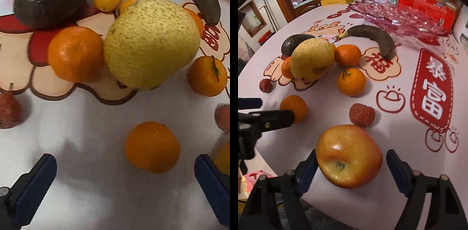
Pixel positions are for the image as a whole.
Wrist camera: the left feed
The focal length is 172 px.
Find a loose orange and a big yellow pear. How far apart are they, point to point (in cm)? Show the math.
Loose orange: at (152, 147), depth ≈ 11.2 cm
Big yellow pear: at (150, 41), depth ≈ 9.3 cm
Gap across the image ≈ 6.5 cm
Depth gap = 11.2 - 9.3 = 1.9 cm
Total distance = √(gap across the image² + depth gap²) = √(6.5² + 1.9²) = 6.8 cm
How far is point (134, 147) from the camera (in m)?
0.117
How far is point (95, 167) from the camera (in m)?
0.137
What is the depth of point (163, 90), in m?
0.158
